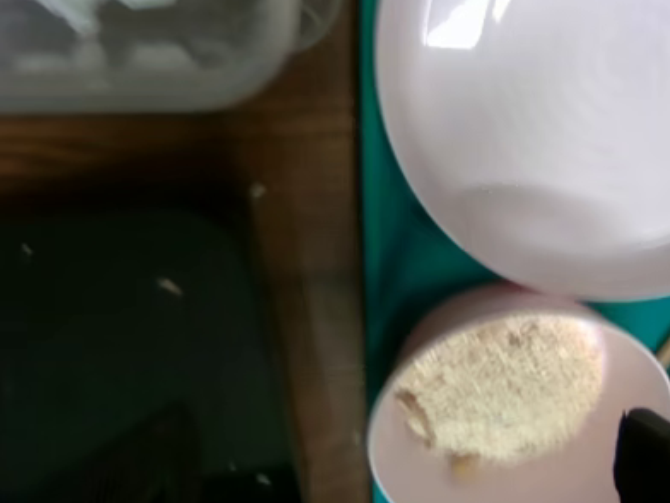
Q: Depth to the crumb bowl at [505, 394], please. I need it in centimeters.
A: 24.3
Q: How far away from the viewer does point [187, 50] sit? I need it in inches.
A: 8.0
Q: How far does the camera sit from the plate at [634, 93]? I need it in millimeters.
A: 189
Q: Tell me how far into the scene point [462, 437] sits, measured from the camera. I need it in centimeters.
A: 25.2
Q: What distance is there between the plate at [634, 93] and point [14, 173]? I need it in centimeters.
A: 23.7
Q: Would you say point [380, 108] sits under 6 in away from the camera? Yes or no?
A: no
